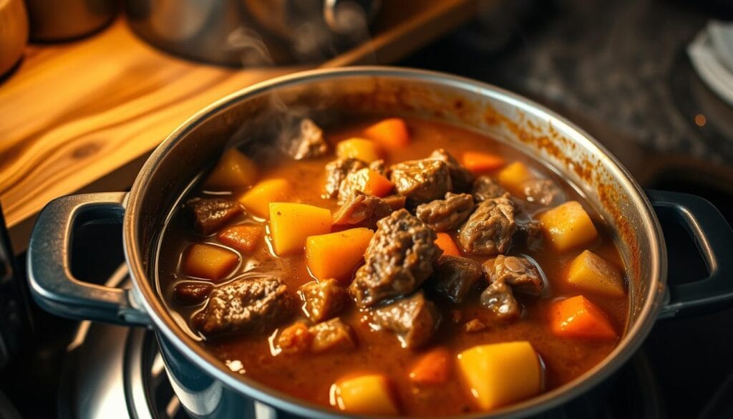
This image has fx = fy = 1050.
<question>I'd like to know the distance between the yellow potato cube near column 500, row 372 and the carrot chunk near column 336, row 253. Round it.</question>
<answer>Roughly 10 centimeters.</answer>
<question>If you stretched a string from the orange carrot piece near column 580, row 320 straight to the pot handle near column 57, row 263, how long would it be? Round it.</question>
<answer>About 23 centimeters.</answer>
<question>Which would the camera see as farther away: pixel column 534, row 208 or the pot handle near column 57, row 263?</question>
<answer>Pixel column 534, row 208, I'd say.</answer>
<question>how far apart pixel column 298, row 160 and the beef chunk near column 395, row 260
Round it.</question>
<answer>13 centimeters or so.</answer>
